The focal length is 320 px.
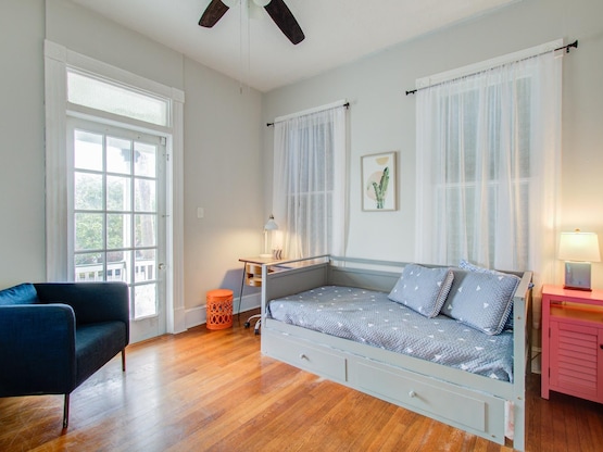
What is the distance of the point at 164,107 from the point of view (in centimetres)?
320

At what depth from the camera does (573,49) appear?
2088mm

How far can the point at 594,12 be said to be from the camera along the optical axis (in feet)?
6.61

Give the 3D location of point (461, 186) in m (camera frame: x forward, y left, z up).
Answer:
(2.51, -1.31, 0.32)

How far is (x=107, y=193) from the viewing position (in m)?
2.85

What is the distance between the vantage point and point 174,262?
3.21 meters

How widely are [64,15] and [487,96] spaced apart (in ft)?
10.9

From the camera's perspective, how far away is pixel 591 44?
79.6 inches

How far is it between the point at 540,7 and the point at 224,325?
12.6ft

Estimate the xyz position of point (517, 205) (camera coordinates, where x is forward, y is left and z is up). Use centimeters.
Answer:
(225, -160, 15)

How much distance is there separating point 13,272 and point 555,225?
12.5ft

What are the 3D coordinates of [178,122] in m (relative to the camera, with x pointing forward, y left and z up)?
(3.23, 1.22, 1.04)

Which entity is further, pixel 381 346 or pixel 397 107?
pixel 397 107

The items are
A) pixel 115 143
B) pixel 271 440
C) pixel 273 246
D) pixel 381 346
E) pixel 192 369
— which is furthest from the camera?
pixel 273 246

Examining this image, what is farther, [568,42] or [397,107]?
[397,107]

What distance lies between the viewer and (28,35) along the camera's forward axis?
2.38 metres

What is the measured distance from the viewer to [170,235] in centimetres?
322

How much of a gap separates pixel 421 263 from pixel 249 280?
1.75 m

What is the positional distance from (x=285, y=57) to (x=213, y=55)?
2.39 ft

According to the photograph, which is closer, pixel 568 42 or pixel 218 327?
pixel 568 42

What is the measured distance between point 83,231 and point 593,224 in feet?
12.5

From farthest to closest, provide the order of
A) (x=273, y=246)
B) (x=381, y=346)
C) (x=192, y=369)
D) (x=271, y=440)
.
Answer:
(x=273, y=246) → (x=192, y=369) → (x=381, y=346) → (x=271, y=440)

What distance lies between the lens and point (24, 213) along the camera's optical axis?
2368mm
